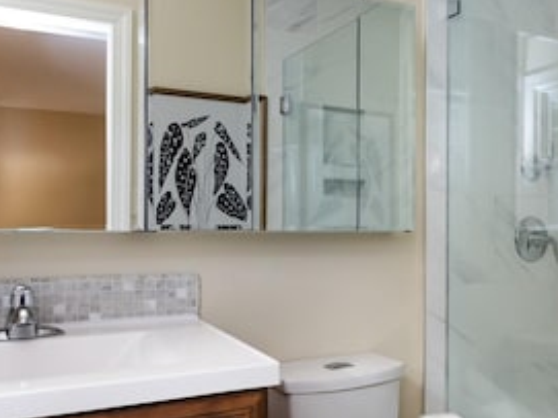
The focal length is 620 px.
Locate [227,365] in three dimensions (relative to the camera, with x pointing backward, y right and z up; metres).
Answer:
(-1.06, -0.08, -0.27)

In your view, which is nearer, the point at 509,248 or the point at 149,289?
the point at 149,289

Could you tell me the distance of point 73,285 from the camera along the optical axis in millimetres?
1500

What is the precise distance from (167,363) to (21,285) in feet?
1.71

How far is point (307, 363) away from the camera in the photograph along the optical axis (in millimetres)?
1700

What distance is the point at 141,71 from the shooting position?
5.11ft

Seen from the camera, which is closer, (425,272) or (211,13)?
(211,13)

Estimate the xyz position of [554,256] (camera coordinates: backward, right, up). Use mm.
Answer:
(-1953, 917, -157)

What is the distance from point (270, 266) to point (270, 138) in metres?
0.35

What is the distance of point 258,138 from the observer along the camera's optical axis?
1.68 meters

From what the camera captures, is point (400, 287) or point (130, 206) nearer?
point (130, 206)

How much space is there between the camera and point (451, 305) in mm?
1983

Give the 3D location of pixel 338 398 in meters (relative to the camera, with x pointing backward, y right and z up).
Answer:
(-1.53, 0.15, -0.48)

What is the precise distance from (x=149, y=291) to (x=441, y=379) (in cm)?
100

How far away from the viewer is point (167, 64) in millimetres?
1589

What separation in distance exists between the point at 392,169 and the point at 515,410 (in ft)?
2.96

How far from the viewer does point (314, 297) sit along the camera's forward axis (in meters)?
1.79

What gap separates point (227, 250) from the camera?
1678 millimetres

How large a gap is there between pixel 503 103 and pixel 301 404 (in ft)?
3.80

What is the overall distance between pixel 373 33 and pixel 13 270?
1189mm

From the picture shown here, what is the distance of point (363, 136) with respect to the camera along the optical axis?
1863mm
